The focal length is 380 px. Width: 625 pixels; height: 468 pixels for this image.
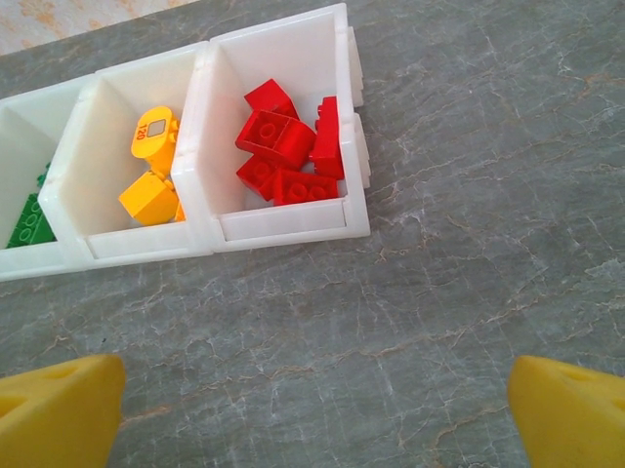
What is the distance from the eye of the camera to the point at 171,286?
0.321 meters

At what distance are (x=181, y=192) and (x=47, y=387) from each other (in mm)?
211

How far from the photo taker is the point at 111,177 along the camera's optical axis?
34.5 cm

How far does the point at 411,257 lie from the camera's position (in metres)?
0.273

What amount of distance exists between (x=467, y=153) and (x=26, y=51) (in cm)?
69.8

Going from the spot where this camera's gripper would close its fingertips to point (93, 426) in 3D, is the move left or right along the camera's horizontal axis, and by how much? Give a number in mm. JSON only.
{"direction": "left", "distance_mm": 48}

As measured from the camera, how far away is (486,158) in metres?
0.291

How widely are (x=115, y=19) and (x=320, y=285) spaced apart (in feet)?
1.830

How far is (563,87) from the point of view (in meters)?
0.300

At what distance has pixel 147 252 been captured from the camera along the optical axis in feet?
0.985

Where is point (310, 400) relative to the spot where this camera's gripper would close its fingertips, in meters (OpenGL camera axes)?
(-0.005, -0.076, -0.156)

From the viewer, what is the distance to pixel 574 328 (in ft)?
0.738

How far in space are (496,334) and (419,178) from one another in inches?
5.02

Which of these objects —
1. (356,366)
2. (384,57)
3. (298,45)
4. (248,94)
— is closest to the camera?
(356,366)

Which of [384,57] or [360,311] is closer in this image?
[360,311]

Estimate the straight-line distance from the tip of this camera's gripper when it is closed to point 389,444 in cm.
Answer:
16.6

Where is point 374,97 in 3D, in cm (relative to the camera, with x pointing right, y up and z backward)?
(5.4, 12.4, -35.1)

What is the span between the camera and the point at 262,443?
245 mm

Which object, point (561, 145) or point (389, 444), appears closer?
point (389, 444)

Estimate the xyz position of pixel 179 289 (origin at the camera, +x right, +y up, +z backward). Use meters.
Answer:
(-0.114, -0.049, -0.317)

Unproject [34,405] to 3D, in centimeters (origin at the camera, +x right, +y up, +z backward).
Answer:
(-4.9, -3.1, -6.6)

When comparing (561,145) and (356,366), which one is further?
(561,145)

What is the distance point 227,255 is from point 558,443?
273 millimetres

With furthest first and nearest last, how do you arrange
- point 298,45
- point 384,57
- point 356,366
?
point 384,57
point 298,45
point 356,366

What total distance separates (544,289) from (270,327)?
18.6 centimetres

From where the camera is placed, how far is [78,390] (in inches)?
3.00

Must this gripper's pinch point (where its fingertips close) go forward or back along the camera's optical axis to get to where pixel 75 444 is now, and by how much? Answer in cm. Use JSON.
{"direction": "back", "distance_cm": 1.8}
